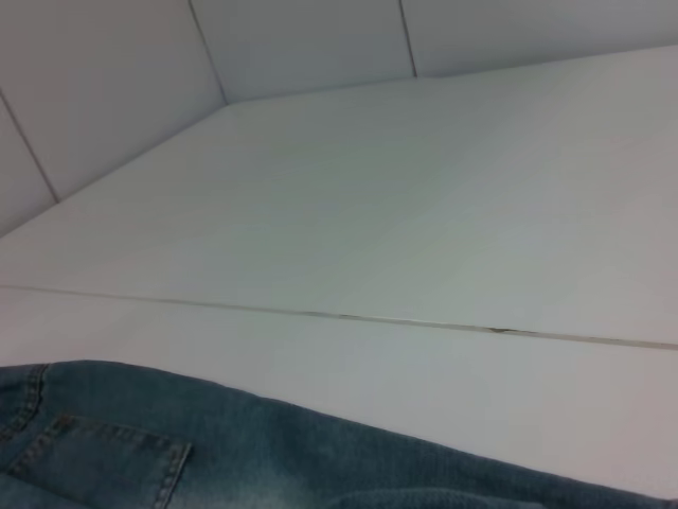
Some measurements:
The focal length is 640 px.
line length the white tiled wall @ x=128, y=64 to the surface at x=301, y=223 - 0.517 m
distance the surface at x=415, y=71 to the surface at x=116, y=185 - 0.467 m
lens-to-white tiled wall @ x=128, y=64 distance - 0.973 m
